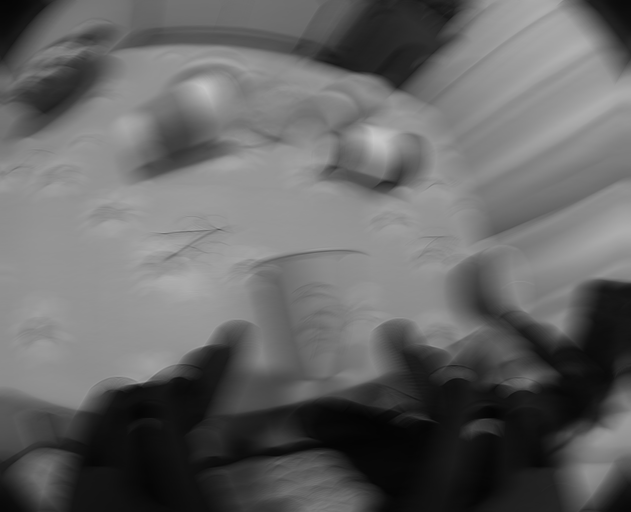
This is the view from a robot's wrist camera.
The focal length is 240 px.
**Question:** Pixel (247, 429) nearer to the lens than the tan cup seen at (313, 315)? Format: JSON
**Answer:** {"answer": false}

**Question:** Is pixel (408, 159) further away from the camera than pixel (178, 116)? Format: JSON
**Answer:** {"answer": true}

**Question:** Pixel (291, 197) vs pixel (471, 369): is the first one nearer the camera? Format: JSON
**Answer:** {"answer": true}

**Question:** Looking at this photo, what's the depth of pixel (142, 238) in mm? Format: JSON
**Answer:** {"answer_mm": 166}

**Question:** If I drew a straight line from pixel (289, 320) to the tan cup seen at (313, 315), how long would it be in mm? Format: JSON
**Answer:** {"answer_mm": 18}

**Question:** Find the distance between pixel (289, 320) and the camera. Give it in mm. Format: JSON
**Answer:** {"answer_mm": 160}

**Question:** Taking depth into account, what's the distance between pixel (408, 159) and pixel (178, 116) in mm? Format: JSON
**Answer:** {"answer_mm": 236}

